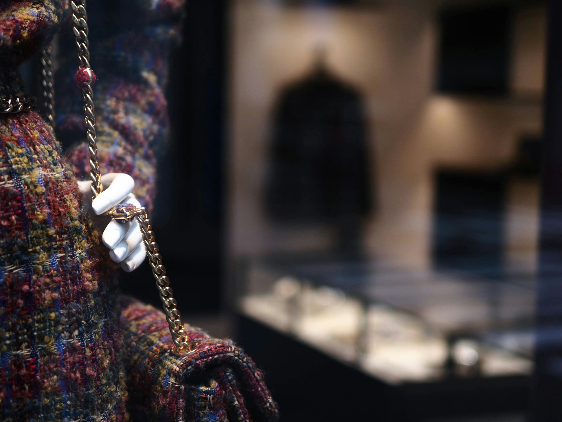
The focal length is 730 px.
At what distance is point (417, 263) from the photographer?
255 cm

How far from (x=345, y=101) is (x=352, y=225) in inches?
17.4

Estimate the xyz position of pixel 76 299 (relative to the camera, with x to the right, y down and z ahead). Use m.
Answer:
(-0.15, 0.06, 0.51)

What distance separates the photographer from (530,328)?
1.61 m

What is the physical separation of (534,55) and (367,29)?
579 mm

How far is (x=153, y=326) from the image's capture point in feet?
1.94

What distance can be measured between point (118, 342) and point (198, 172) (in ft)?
4.93

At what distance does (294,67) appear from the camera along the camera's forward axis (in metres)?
2.47

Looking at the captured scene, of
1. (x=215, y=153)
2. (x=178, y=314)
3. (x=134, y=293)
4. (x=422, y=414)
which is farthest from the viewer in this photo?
(x=215, y=153)

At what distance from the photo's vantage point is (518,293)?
1.82 m

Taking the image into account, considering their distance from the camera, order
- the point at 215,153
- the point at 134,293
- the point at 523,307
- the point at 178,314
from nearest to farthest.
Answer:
the point at 178,314, the point at 134,293, the point at 523,307, the point at 215,153

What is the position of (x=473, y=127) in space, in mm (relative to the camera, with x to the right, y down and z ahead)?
(610, -265, 2333)

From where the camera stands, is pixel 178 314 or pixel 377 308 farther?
pixel 377 308

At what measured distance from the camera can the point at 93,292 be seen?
53 centimetres

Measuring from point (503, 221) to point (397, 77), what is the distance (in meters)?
0.56

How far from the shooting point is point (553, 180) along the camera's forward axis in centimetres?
141

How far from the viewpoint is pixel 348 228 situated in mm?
2594

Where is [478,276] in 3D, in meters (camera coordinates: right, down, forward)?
(0.59, 0.20, 2.21)

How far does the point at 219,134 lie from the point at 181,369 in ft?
5.45

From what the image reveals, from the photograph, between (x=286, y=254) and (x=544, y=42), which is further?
(x=286, y=254)

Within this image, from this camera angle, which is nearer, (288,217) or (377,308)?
(377,308)

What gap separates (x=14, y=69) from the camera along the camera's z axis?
1.76ft

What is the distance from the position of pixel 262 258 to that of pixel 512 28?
1.04 m
